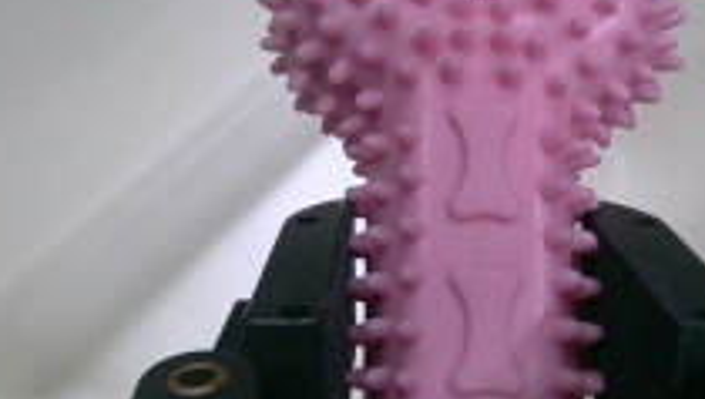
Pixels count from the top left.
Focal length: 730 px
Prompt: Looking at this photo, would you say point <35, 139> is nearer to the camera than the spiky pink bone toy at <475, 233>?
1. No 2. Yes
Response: 1. No

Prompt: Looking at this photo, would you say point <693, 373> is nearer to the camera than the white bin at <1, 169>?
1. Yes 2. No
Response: 1. Yes

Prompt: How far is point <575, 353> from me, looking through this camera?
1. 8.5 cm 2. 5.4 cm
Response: 1. 8.5 cm

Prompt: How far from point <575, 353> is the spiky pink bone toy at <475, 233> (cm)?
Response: 1.9 cm

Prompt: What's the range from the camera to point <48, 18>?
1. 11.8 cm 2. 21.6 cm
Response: 2. 21.6 cm

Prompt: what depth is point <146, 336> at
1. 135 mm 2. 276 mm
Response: 2. 276 mm

